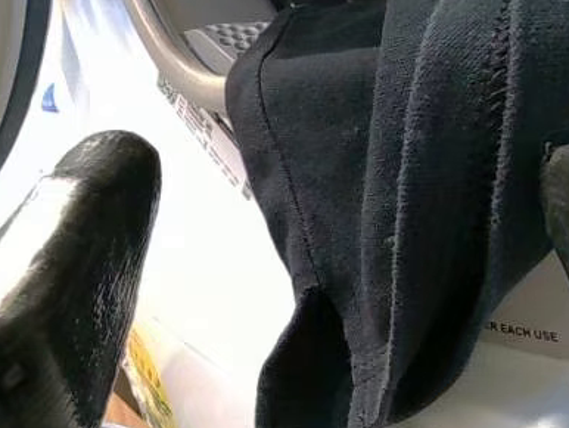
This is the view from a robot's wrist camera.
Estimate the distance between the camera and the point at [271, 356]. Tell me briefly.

The camera depth at the point at [271, 356] is 0.163 m.

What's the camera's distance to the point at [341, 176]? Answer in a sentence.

Along the camera's viewing axis, the point at [341, 176] is 0.159 m out.

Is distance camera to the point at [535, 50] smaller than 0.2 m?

yep

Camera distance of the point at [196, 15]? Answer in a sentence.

The point at [196, 15] has a depth from the camera of 0.269 m.

